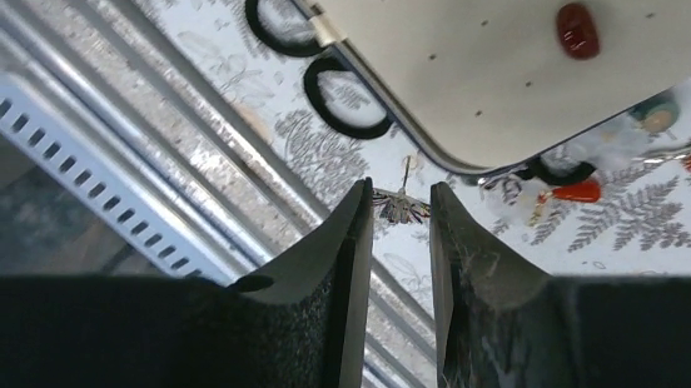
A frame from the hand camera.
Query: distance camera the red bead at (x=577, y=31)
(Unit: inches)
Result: 6 inches or so.
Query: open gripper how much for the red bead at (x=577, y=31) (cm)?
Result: 1 centimetre wide.
